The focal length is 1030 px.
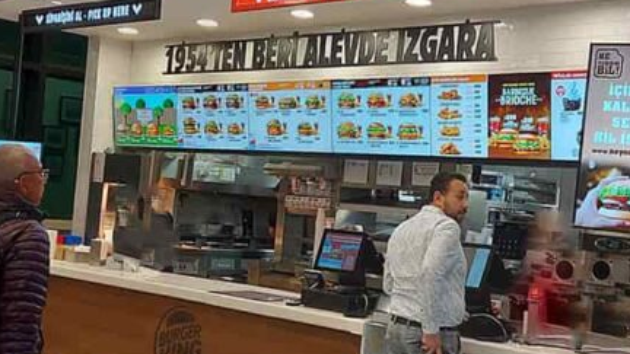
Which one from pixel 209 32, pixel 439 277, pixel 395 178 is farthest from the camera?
pixel 209 32

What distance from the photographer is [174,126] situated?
9626 mm

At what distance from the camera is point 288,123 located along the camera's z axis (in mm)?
8676

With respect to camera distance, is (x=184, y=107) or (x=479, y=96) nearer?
(x=479, y=96)

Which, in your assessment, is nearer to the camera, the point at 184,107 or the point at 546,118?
the point at 546,118

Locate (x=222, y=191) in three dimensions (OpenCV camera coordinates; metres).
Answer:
(-0.83, 0.13, 9.32)

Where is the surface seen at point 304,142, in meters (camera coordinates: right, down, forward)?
(-0.09, -0.29, 8.56)

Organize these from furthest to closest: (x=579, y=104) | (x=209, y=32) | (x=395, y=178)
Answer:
(x=209, y=32), (x=395, y=178), (x=579, y=104)

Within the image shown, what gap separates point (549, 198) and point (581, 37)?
3.66 feet

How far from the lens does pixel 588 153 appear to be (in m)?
4.99

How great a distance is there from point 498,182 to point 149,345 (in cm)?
266

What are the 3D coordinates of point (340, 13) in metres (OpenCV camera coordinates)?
(0.20, -1.29, 8.12)

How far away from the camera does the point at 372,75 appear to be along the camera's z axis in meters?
8.13

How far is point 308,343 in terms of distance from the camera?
575 cm

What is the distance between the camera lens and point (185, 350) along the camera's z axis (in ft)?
21.3

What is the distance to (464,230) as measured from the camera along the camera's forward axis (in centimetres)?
735

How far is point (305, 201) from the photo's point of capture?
8.69 m

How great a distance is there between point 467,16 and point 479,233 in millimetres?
1616

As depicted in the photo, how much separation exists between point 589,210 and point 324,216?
378 centimetres

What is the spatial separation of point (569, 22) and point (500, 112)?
2.52 feet

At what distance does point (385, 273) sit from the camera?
16.2 feet

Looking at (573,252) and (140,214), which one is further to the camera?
(140,214)

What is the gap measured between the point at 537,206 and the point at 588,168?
2151mm
